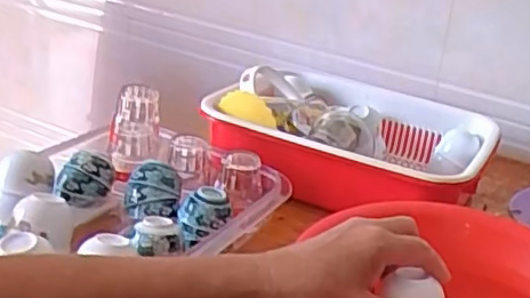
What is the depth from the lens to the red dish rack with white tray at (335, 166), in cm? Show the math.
Opposite edges: (200, 106), (480, 179)
Actual size across the view ≈ 35.2 cm
Size in the image = √((480 - 200)² + (179 - 106)²) = 289 px
Focal length ≈ 680 px
Depth = focal length · actual size / size in the image = 680 · 35.2 / 289 = 82.8 cm
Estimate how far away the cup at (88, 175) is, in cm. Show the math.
Opposite edges: (55, 180), (114, 179)
Actual size across the view ≈ 5.8 cm
Size in the image = √((114 - 55)² + (180 - 179)²) = 59 px
Depth = focal length · actual size / size in the image = 680 · 5.8 / 59 = 66.8 cm
